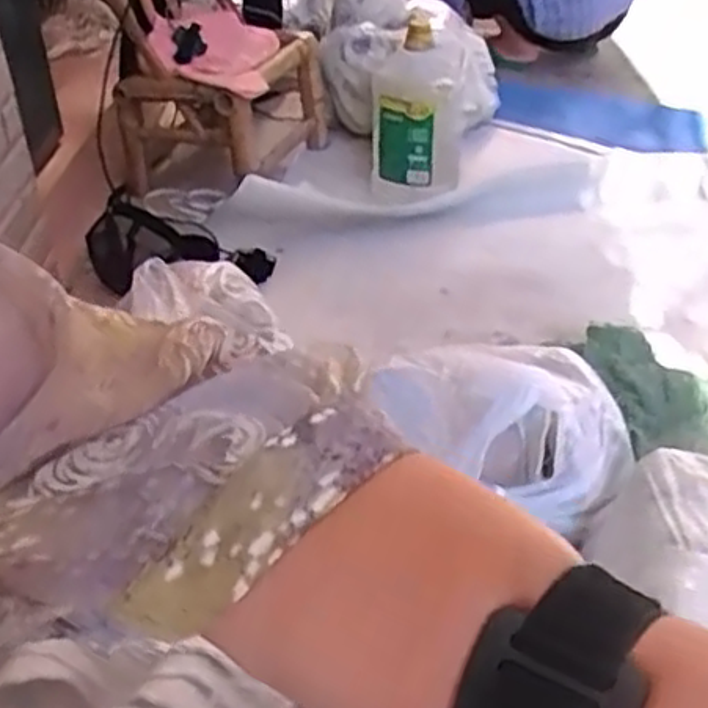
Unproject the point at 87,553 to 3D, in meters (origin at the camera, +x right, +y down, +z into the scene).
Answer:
(-0.071, 0.053, 0.247)

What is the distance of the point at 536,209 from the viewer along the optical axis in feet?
5.939

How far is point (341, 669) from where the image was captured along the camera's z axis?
0.744 ft

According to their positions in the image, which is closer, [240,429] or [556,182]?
[240,429]

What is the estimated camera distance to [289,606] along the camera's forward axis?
0.229m

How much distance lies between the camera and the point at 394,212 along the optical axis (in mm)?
1735

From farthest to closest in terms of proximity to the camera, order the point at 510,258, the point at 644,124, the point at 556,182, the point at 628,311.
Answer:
1. the point at 644,124
2. the point at 556,182
3. the point at 510,258
4. the point at 628,311

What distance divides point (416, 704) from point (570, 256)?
147.1cm

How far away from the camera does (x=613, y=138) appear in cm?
200.9

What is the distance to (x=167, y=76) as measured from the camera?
166.8 cm

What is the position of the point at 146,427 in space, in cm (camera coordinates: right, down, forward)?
(-5.2, 1.8, 23.0)

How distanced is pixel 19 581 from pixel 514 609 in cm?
13.3

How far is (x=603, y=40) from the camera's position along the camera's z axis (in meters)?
2.522

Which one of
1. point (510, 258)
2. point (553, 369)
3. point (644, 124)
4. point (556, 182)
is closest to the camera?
point (553, 369)

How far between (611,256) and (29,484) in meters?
1.496

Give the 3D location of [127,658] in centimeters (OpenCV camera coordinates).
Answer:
(-18.2, 24.5, 75.0)

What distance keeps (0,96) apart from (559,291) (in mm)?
914

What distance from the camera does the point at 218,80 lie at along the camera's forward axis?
164.9 centimetres

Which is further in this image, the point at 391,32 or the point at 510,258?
the point at 391,32

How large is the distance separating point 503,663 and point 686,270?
1440mm

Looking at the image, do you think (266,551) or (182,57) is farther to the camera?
(182,57)

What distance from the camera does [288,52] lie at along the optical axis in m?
1.863
